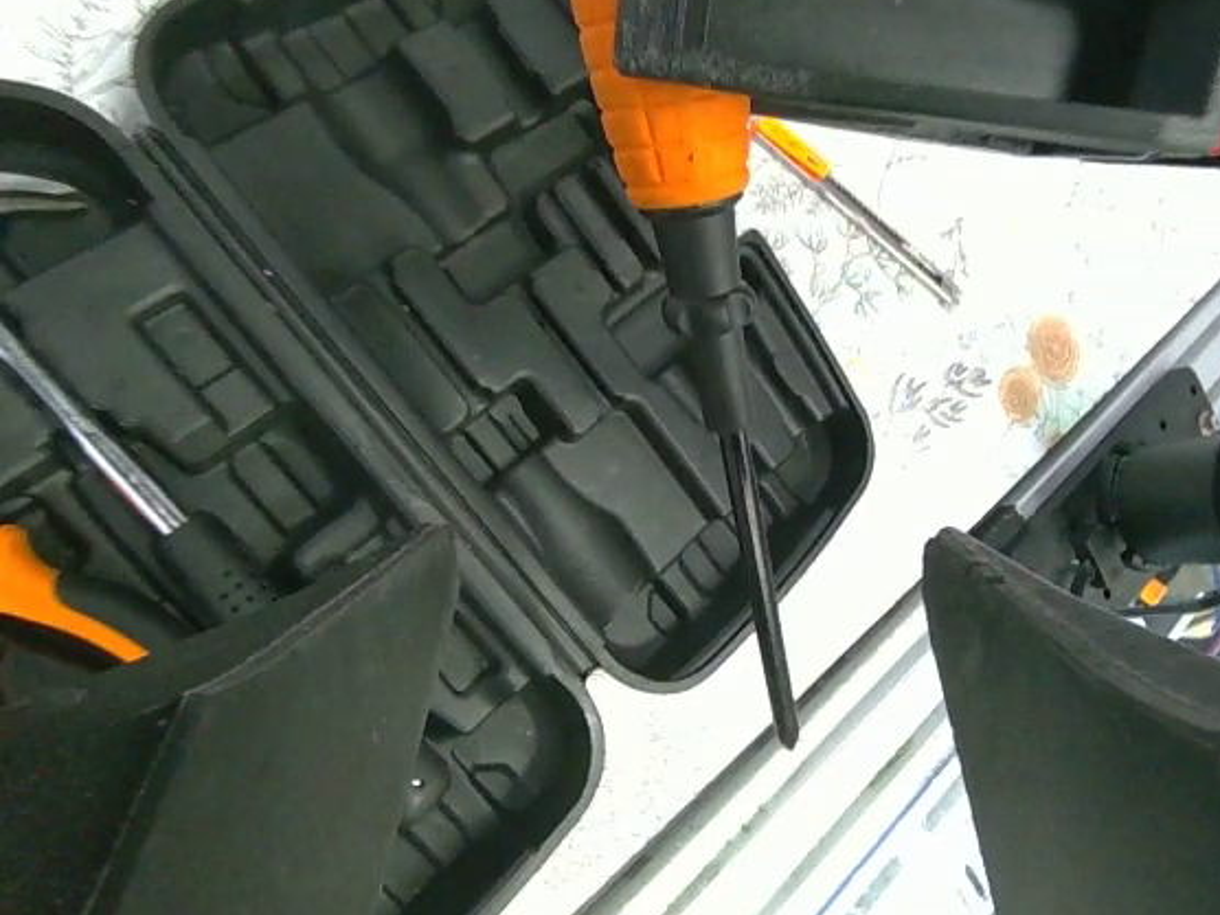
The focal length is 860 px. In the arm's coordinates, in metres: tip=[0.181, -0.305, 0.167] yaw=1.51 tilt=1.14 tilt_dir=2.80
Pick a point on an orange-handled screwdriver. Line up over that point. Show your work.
Orange-handled screwdriver: at (681, 141)
Where the gripper would land: (483, 567)
Offset right in the image ≈ -0.018 m, ignoring height (the point only appears right of the landing spot because of the viewpoint)
Offset up in the image ≈ 0.057 m
Image right, in the arm's axes = (cos(yaw), sin(yaw)) = (cos(1.51), sin(1.51)) = (0.061, 0.998)
Image up, in the arm's axes = (-sin(yaw), cos(yaw)) = (-0.998, 0.061)
Move = offset right · image right + offset up · image up = -0.018 · (0.061, 0.998) + 0.057 · (-0.998, 0.061) = (-0.058, -0.014) m
Goal = tip + move = (0.181, -0.305) + (-0.058, -0.014) = (0.123, -0.319) m
Length of the move = √((-0.058)² + (-0.014)²) = 0.060 m
Lined up before moving (within 0.02 m)? 0.060 ≥ 0.02, so no
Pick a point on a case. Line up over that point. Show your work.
Case: at (354, 295)
Where the gripper would land: (483, 567)
Offset right in the image ≈ -0.041 m
Offset up in the image ≈ 0.079 m
Image right, in the arm's axes = (cos(yaw), sin(yaw)) = (cos(1.51), sin(1.51)) = (0.061, 0.998)
Image up, in the arm's axes = (-sin(yaw), cos(yaw)) = (-0.998, 0.061)
Move = offset right · image right + offset up · image up = -0.041 · (0.061, 0.998) + 0.079 · (-0.998, 0.061) = (-0.081, -0.036) m
Goal = tip + move = (0.181, -0.305) + (-0.081, -0.036) = (0.100, -0.341) m
Length of the move = √((-0.081)² + (-0.036)²) = 0.089 m
Lined up before moving (within 0.02 m)? 0.089 ≥ 0.02, so no
